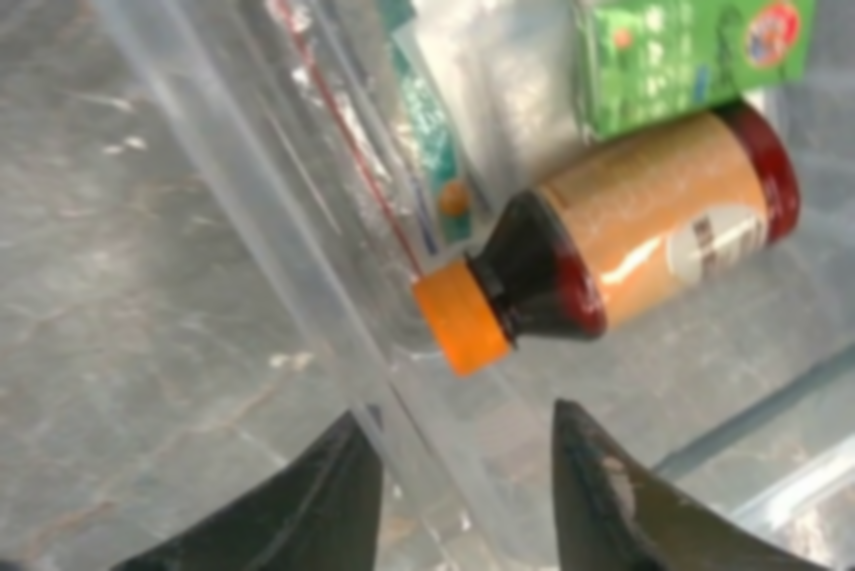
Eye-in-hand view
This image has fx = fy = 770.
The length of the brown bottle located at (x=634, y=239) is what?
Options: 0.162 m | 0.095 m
0.095 m
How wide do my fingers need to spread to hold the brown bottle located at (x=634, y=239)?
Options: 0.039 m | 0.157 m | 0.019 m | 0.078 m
0.039 m
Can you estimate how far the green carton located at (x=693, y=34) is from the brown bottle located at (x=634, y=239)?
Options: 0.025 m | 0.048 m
0.048 m
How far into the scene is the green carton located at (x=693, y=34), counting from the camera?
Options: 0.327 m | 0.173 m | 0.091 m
0.173 m
